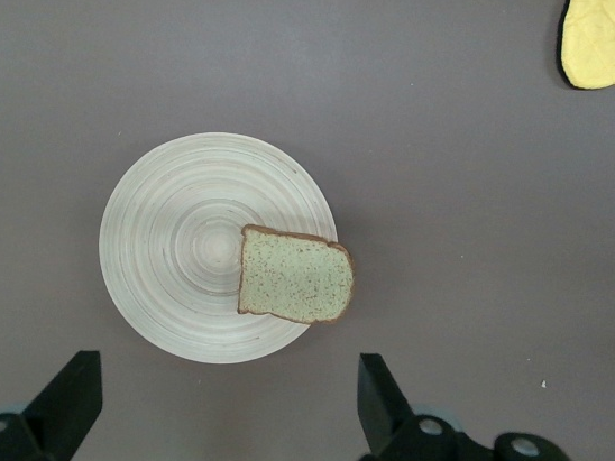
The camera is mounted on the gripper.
[request] On the image's horizontal axis, does the plate seen at (180, 206) fall left or right of the bread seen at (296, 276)?
[reply] Left.
[request] Does the bread need to move down or up in the image so that it reaches the plate seen at (180, 206)?
[reply] Up.
[request] Measured directly from the gripper's fingertips, is the crust more than 73 cm away? True or false?
[reply] False.
